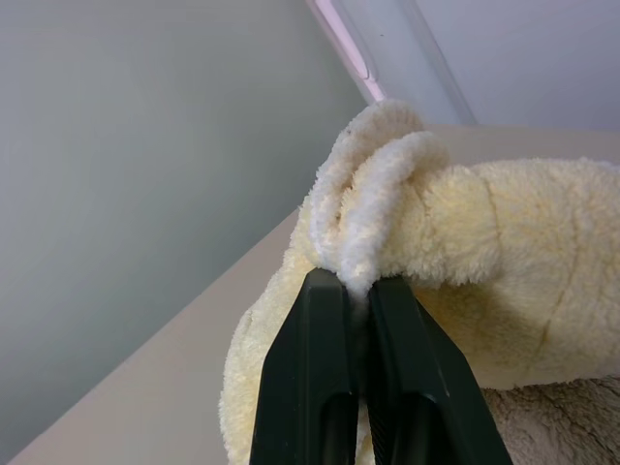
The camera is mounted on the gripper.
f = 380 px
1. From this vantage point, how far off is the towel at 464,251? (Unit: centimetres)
8.2
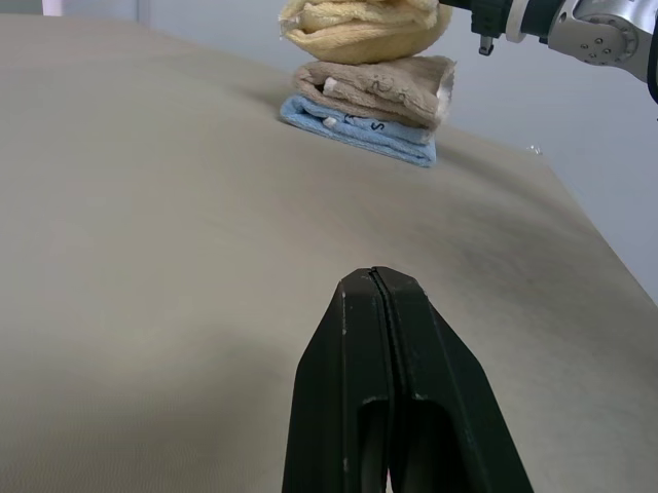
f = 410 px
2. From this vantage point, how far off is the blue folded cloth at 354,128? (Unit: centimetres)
39.0
